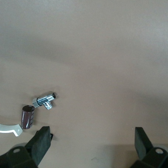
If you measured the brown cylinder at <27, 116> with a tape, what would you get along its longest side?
6.8 cm
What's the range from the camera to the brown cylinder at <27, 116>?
37.8 cm
